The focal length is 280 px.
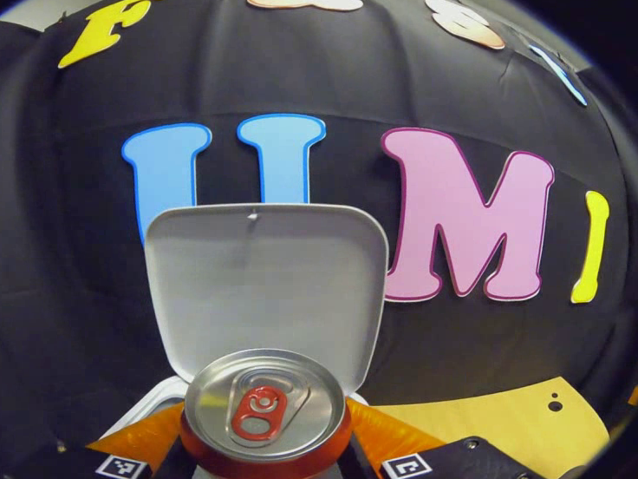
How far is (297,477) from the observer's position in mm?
66

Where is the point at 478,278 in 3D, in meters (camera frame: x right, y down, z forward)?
(0.286, 0.067, 0.431)

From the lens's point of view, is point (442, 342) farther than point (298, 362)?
Yes

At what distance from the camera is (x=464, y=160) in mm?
402

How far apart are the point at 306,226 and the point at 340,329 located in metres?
0.10

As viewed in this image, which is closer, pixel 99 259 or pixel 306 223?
pixel 306 223

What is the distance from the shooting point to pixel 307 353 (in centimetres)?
22.3

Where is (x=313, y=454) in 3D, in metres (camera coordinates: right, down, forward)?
(0.003, 0.087, 0.072)

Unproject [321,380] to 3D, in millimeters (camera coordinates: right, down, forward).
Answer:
(3, 64, 98)

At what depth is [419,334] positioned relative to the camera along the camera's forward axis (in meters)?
0.46

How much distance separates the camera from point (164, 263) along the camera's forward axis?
0.20m

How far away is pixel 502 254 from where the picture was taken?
42.1 cm

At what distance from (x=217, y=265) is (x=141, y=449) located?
0.533ft

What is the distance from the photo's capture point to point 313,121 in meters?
0.40

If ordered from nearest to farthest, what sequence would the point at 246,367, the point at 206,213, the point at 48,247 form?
1. the point at 246,367
2. the point at 206,213
3. the point at 48,247

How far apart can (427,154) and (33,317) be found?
884mm

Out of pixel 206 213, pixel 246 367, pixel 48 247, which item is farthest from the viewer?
pixel 48 247

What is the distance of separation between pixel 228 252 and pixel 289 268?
50 millimetres

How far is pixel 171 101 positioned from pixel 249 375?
49.0 cm

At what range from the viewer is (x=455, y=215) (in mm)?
414

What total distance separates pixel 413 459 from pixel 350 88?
0.49 meters

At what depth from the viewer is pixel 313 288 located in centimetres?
21.2

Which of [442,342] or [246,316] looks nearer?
[246,316]
